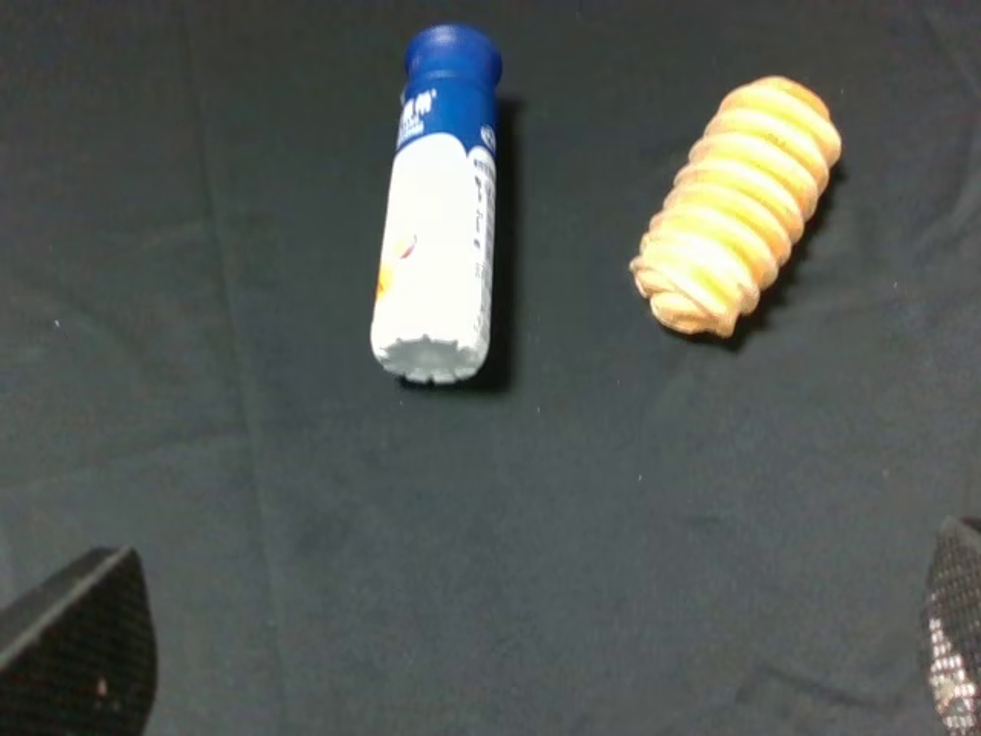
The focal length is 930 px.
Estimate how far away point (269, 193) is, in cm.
46.8
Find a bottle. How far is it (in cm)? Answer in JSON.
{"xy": [431, 321], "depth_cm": 38.2}
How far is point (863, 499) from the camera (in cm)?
40.3
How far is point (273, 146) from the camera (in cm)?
48.2
